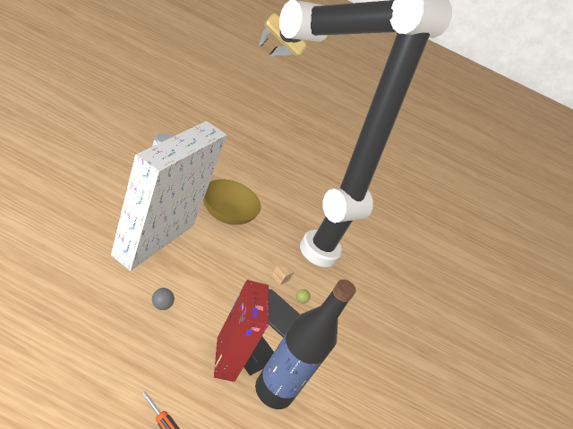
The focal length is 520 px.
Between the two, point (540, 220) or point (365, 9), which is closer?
point (365, 9)

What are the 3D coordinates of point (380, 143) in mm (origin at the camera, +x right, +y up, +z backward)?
(196, 148, -1095)

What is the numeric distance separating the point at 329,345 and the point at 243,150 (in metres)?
0.816

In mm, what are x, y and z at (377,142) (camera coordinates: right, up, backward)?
(188, 150, -1092)

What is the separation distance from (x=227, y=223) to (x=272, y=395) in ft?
1.463

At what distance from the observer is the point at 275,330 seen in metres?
1.057

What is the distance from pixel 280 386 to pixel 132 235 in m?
0.393

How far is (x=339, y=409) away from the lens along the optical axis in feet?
3.214

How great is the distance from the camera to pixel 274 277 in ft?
3.831

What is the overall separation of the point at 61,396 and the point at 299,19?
0.838m

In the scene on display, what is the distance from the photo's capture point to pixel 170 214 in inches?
40.50

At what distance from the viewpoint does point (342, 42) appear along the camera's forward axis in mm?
2554

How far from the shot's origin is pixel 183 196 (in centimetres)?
103.0

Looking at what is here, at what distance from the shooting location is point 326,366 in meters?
1.042

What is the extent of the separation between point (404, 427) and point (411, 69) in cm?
69.0

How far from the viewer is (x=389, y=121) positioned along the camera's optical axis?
1070 mm

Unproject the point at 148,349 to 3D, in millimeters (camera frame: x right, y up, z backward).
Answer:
(-248, -241, -914)

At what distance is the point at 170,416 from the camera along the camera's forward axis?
2.707ft

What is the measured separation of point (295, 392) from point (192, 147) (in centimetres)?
47.7
